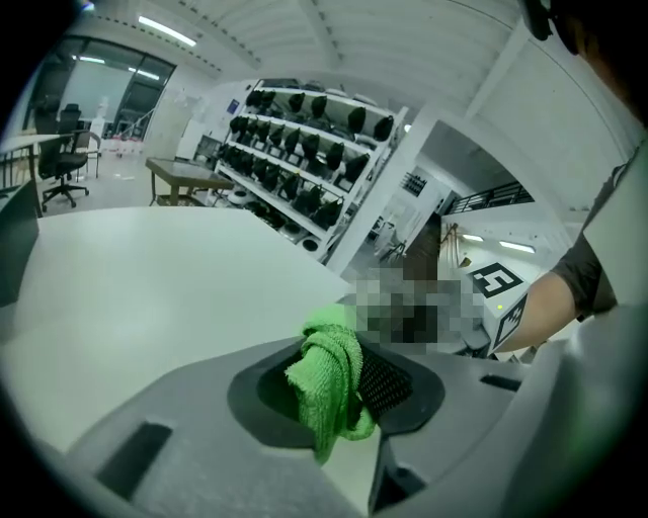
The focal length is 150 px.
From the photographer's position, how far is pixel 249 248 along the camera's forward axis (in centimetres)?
31.0

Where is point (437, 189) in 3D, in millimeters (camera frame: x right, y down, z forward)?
(5589, -3546, 6632)

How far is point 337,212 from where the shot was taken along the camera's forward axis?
127.3 cm

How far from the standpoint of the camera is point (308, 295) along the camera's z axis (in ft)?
0.931

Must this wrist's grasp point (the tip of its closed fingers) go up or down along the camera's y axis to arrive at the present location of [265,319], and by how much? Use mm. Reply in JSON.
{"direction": "down", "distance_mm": 31}

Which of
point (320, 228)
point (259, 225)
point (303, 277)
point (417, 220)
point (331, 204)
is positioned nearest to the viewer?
point (303, 277)

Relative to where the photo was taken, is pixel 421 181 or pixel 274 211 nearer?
pixel 274 211

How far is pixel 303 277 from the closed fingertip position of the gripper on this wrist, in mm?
226

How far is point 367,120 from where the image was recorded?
1182 millimetres

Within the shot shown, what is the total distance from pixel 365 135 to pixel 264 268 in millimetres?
1731

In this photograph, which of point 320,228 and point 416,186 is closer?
point 320,228

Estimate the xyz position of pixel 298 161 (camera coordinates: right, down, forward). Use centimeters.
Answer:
(-34.9, -105.3, 149.3)

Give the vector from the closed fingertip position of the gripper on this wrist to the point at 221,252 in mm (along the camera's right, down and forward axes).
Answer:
(-209, -63, 139)

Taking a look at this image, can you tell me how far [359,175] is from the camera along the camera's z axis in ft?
3.904

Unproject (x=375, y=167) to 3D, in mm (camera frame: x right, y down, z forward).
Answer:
(463, -935, 1418)

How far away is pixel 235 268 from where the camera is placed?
238mm

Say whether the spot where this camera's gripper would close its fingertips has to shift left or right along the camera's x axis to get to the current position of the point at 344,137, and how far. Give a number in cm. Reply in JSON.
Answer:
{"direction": "right", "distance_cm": 14.1}

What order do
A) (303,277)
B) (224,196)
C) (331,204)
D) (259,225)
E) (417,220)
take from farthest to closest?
(417,220)
(224,196)
(331,204)
(259,225)
(303,277)

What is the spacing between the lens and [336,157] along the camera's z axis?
1.160 metres

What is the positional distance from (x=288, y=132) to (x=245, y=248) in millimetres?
1664

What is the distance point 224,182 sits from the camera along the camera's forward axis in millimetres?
1099

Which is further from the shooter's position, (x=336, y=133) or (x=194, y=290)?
(x=336, y=133)

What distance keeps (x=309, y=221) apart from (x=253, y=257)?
50.87 inches

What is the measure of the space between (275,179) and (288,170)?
158 mm

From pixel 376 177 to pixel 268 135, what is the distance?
1.316 m

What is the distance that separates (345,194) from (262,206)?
1.244m

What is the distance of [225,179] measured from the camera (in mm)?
1209
